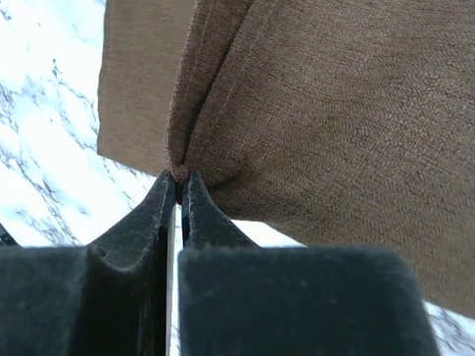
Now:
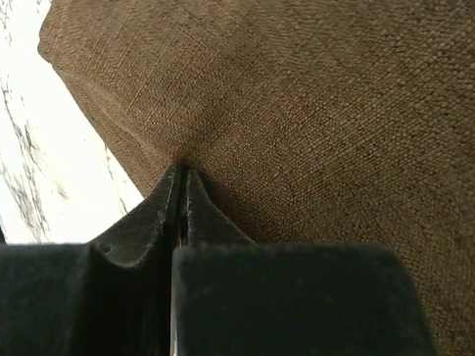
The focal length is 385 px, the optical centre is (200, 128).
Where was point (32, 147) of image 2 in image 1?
[53, 192]
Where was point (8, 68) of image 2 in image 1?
[19, 147]
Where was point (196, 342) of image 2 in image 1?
on the gripper
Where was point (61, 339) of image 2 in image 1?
on the gripper
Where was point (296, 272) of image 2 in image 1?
on the gripper
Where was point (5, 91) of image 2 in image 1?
[21, 164]
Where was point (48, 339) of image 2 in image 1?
on the gripper
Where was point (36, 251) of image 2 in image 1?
on the gripper
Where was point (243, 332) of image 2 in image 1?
on the gripper
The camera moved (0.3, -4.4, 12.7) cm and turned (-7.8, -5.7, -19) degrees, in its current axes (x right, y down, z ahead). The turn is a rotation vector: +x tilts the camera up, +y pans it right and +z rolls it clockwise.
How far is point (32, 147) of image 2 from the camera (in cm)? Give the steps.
In image 1: (53, 192)
Lens distortion: small
Corrected for the turn = (53, 192) rotated by (7.8, 5.7, 19) degrees = (92, 96)
Disparity in x = 92 − 32 = 60 px
Pixels from centre = 92 − 200 = -108 px
Depth = (focal length × move right − pixels from centre × move ahead) ÷ disparity = (385 × 0.3 − (-108) × 12.7) ÷ 60 = (115.5 − (-1371.6)) ÷ 60 = 1487.1 ÷ 60 = 24.8 cm
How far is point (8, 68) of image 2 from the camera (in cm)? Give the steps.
In image 1: (19, 147)
Lens distortion: small
Corrected for the turn = (19, 147) rotated by (7.8, 5.7, 19) degrees = (73, 43)
Disparity in x = 73 − 8 = 65 px
Pixels from centre = 73 − 200 = -127 px
Depth = (focal length × move right − pixels from centre × move ahead) ÷ disparity = (385 × 0.3 − (-127) × 12.7) ÷ 65 = (115.5 − (-1612.9)) ÷ 65 = 1728.4 ÷ 65 = 26.6 cm
